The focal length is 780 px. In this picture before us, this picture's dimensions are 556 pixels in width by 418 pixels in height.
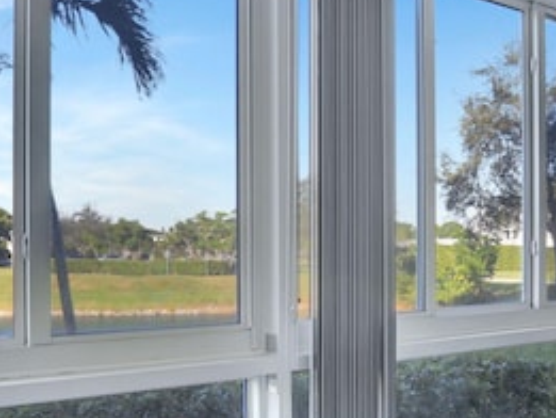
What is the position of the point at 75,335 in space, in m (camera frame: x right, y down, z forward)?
(-0.59, 0.37, 2.27)

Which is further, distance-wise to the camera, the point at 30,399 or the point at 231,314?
the point at 231,314

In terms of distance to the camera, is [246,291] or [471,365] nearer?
[246,291]

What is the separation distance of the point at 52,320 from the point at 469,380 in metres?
1.96

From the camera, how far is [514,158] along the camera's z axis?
11.7ft

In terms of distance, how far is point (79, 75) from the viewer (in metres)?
2.33

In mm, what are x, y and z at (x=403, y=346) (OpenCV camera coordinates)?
(487, 532, 2989)

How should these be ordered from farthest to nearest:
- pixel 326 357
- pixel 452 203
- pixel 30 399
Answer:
pixel 452 203
pixel 326 357
pixel 30 399

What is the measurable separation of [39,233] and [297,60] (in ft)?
3.36

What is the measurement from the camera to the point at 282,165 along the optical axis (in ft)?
8.53

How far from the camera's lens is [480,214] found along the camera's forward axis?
3400 mm

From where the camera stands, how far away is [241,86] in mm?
2622

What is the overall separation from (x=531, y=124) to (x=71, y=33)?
7.29 feet

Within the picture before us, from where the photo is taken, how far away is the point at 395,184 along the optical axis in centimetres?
282

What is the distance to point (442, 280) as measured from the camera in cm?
323

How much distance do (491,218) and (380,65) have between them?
3.55ft

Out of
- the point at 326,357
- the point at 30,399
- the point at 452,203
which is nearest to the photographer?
the point at 30,399

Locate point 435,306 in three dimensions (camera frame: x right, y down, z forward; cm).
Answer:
(65, 40, 318)

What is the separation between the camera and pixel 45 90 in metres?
2.25

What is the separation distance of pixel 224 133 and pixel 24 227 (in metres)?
0.74

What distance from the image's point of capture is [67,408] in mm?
2276

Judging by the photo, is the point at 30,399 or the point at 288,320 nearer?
the point at 30,399

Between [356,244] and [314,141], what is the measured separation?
0.38 meters
